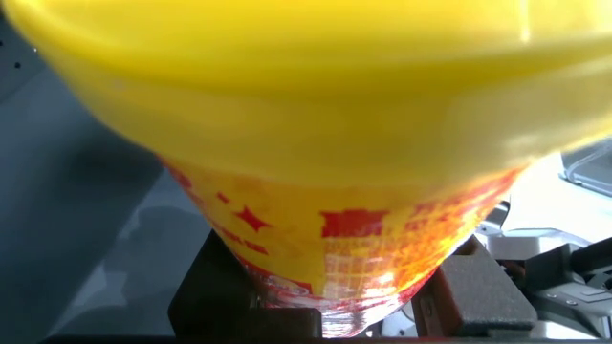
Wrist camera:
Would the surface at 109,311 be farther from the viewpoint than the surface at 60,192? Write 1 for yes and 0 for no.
0
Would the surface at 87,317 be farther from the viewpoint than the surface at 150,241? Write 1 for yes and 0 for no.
0
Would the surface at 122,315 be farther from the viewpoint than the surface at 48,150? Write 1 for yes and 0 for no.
0
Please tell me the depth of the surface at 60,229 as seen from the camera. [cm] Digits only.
23.2
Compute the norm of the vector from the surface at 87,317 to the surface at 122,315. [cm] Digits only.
2.2
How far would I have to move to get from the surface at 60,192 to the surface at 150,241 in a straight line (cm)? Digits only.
8.3
